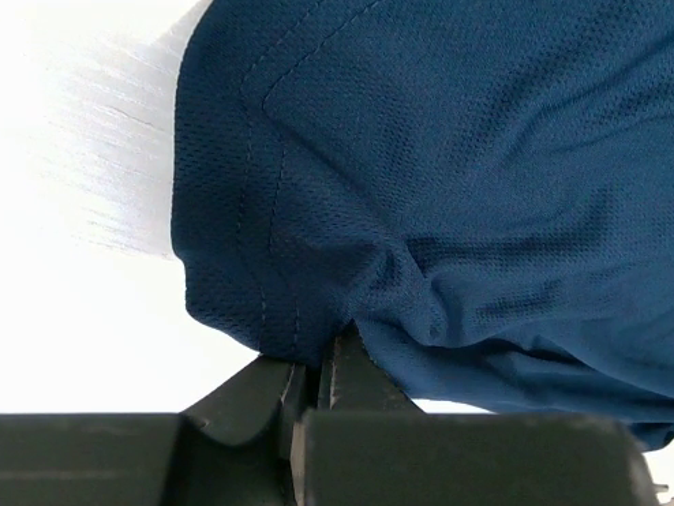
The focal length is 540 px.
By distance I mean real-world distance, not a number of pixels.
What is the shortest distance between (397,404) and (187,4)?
8.1cm

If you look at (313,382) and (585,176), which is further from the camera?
(585,176)

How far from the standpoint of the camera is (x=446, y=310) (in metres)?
0.178

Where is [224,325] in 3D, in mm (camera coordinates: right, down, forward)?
(-26, 17, 123)

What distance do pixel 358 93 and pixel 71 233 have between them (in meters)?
0.083

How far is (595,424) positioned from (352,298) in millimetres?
108

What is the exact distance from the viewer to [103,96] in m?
0.112

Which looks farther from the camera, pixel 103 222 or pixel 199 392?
pixel 199 392

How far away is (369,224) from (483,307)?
0.065m

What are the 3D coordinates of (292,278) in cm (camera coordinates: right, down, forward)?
(-1.1, 0.6, 12.9)

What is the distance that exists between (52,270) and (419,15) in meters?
0.118

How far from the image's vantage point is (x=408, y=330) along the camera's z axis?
0.572 ft

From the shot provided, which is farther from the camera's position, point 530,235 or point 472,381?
point 472,381

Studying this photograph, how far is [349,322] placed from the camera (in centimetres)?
13.6

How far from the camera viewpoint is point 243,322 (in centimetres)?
12.2

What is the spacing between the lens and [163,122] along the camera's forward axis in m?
0.119

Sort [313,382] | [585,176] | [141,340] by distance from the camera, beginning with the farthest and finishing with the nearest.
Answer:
[141,340] → [585,176] → [313,382]

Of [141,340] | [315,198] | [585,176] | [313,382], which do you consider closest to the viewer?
[313,382]

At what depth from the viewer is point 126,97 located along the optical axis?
113 mm

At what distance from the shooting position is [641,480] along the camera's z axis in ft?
0.110

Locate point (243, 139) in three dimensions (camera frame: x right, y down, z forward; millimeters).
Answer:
(-21, -25, 119)

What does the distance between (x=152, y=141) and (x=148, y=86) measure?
0.047ft

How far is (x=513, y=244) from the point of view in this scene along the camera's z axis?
164 millimetres
